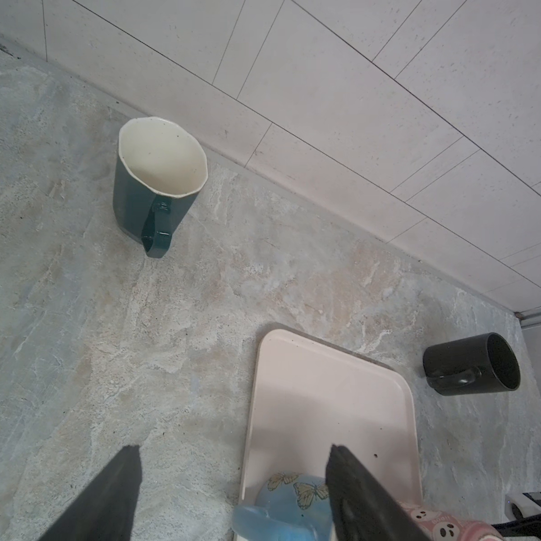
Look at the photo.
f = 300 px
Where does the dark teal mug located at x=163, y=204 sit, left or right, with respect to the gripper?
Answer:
left
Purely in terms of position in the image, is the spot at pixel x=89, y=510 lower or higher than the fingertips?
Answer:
lower
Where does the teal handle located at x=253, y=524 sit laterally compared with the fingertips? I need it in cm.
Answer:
right: 1.8 cm
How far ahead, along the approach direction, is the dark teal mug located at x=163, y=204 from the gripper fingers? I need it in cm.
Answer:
~21.7 cm
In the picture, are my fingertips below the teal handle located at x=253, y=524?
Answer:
no
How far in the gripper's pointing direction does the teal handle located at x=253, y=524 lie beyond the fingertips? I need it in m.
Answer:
~0.081 m
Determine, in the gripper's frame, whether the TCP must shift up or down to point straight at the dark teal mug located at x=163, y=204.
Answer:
up
